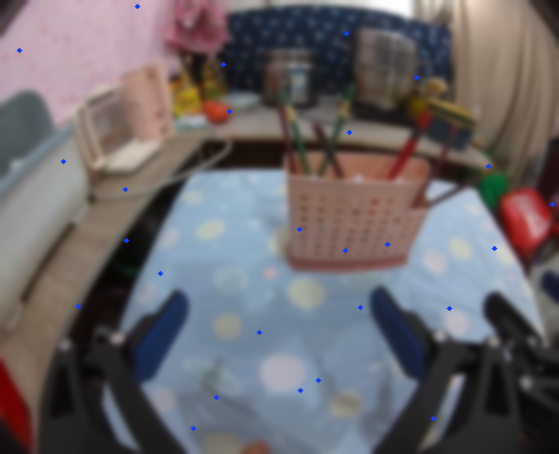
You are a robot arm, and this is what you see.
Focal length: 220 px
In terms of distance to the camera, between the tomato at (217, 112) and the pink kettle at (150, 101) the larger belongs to the tomato.
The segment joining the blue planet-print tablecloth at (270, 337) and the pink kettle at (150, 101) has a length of 0.615 m.
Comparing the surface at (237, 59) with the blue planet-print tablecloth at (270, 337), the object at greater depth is the surface at (237, 59).
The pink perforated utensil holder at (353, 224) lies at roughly 0.245 m from the camera.
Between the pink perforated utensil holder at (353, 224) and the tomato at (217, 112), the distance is 0.662 m.
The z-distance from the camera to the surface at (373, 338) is 0.224 m.
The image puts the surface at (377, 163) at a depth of 0.254 m.
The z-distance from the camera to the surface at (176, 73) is 0.794 m.
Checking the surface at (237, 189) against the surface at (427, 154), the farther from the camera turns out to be the surface at (427, 154).
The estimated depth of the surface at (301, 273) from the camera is 0.301 m.
